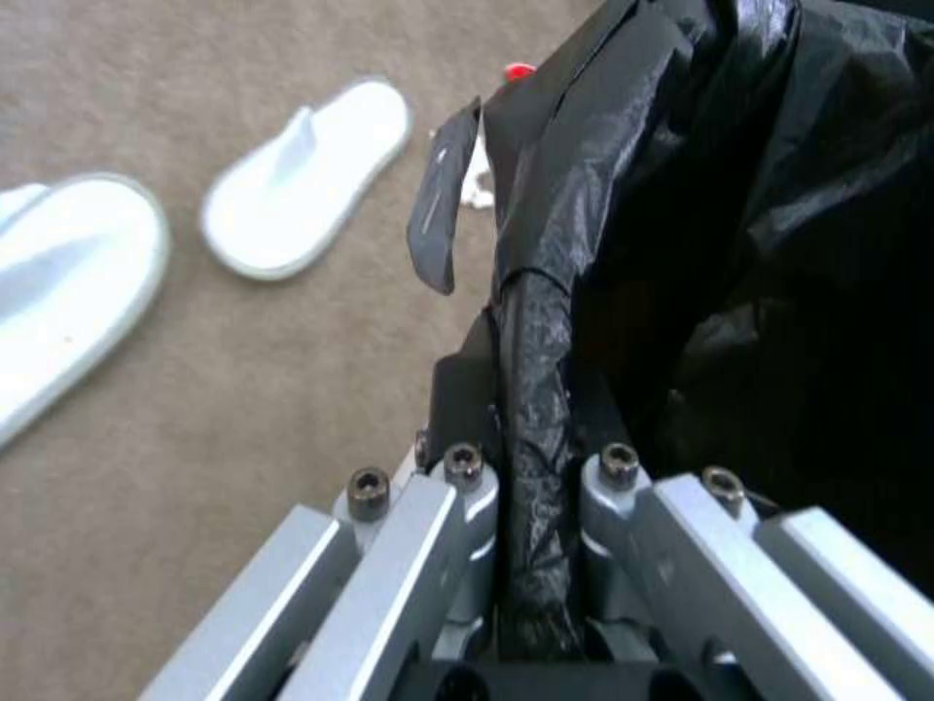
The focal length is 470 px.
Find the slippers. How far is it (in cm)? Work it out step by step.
Position in the image: (302, 180)
Edges: (222, 263), (395, 90)
Size in the image = √((395 − 222)² + (263 − 90)²) = 245 px
Real size ≈ 26.1 cm
Depth = focal length × real size / size in the image = 470 × 26.1 / 245 = 50.1 cm
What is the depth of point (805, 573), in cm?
7.3
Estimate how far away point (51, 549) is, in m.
0.324
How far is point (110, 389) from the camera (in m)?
0.371
